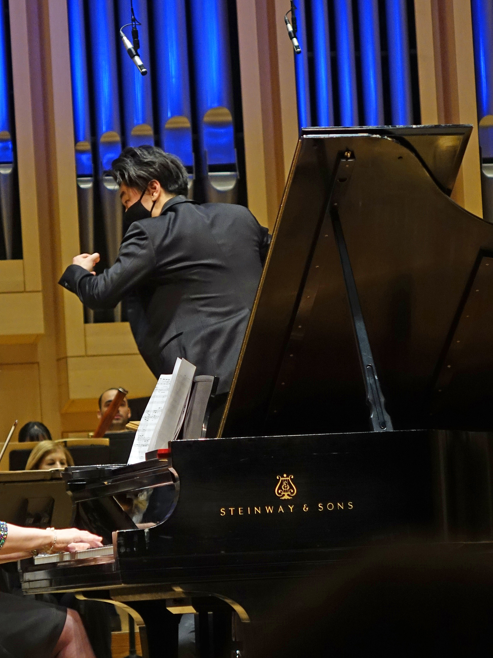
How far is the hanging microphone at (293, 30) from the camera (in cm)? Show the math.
Opposite edges: (291, 0), (299, 54)
Actual size across the view ≈ 25.2 cm
Size in pixels = √((299 - 291)² + (54 - 0)²) = 55 px
Focal length ≈ 4020 px
Distance = focal length × actual size / size in pixels = 4020 × 25.2 / 55 = 1841.9 cm
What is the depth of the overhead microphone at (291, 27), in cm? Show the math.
Opposite edges: (291, 0), (299, 54)
Actual size across the view ≈ 24.5 cm
Size in pixels = √((299 - 291)² + (54 - 0)²) = 55 px
Distance = focal length × actual size / size in pixels = 4020 × 24.5 / 55 = 1790.7 cm
